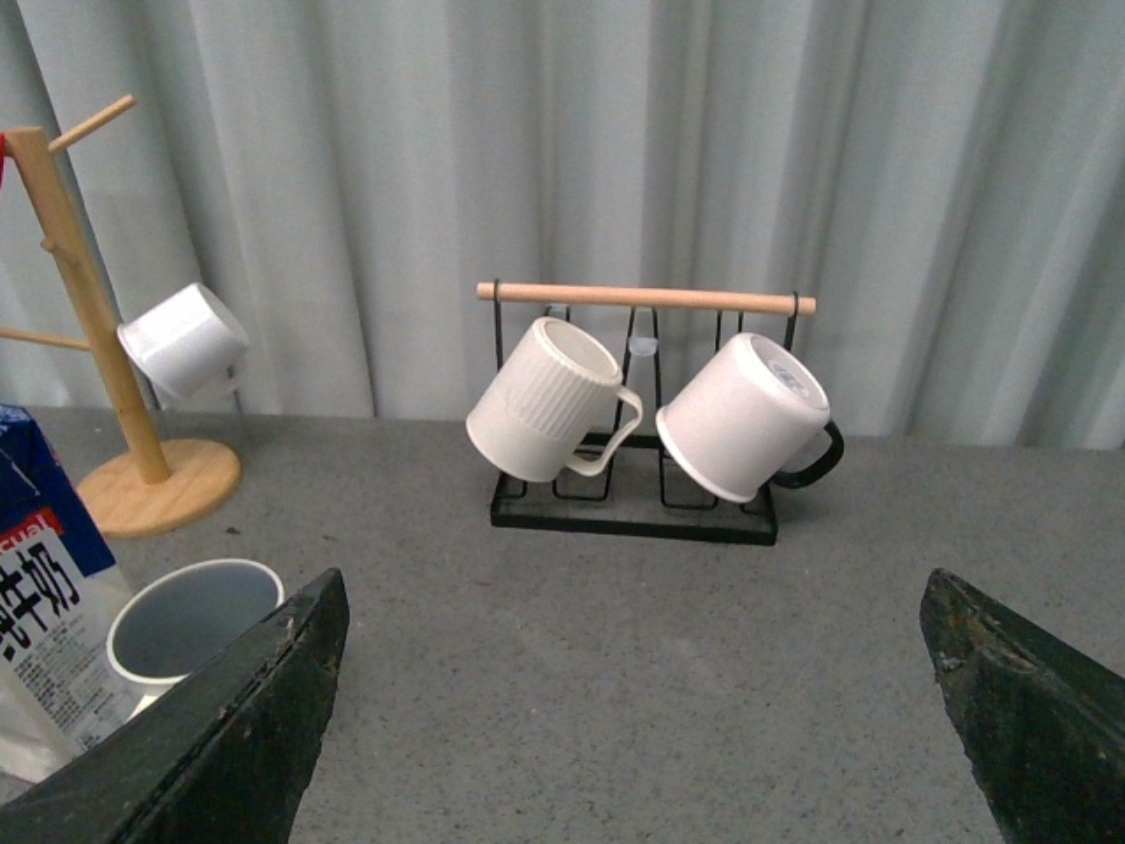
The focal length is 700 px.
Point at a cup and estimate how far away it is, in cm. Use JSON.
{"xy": [556, 382], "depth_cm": 47.4}
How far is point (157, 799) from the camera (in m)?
0.060
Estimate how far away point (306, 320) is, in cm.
65.1
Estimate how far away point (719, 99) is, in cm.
57.7
